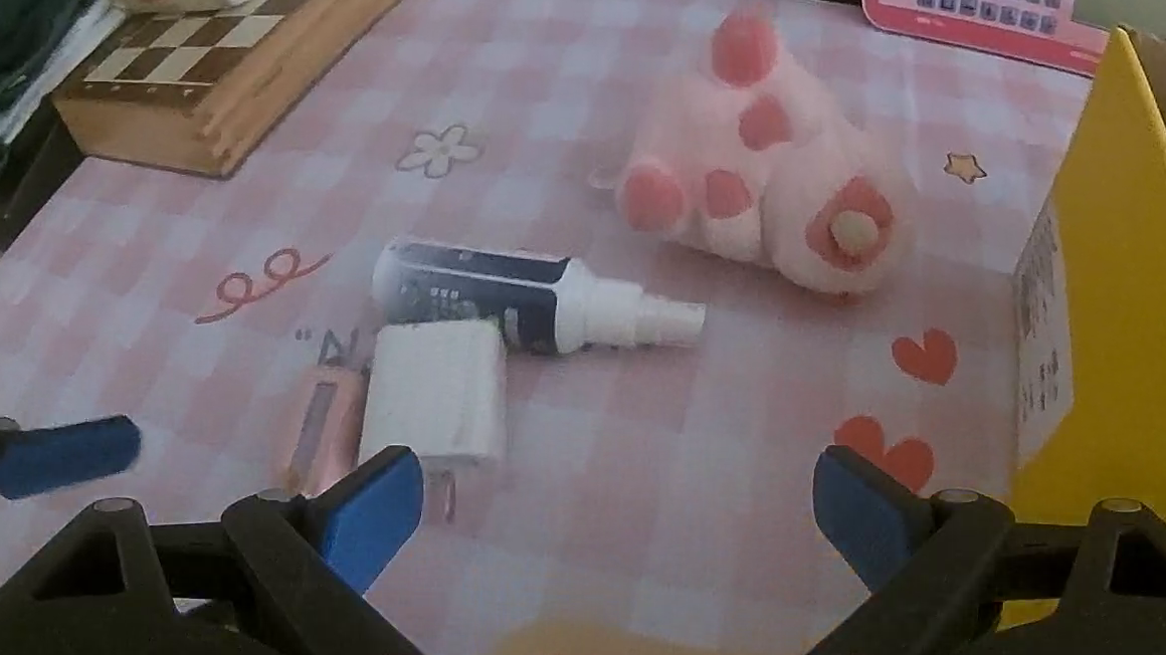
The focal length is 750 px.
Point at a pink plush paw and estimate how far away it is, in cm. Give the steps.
Location: (742, 43)
Edge pixels: (714, 35), (773, 65)
Span in pixels = √((773 − 714)² + (65 − 35)²) = 66 px
Real span ≈ 2.2 cm
Depth = focal length × real span / span in pixels = 750 × 2.2 / 66 = 25.0 cm
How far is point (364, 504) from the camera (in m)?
0.101
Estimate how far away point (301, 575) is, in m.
0.071
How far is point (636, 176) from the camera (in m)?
0.255
